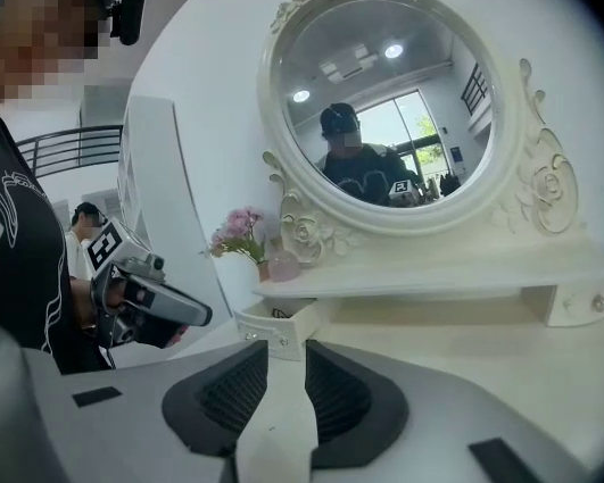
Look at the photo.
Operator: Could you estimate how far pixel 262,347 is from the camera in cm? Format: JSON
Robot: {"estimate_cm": 9.2}
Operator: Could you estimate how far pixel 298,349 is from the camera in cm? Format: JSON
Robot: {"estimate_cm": 24.1}
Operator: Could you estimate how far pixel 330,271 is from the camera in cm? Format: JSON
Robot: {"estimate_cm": 38.1}
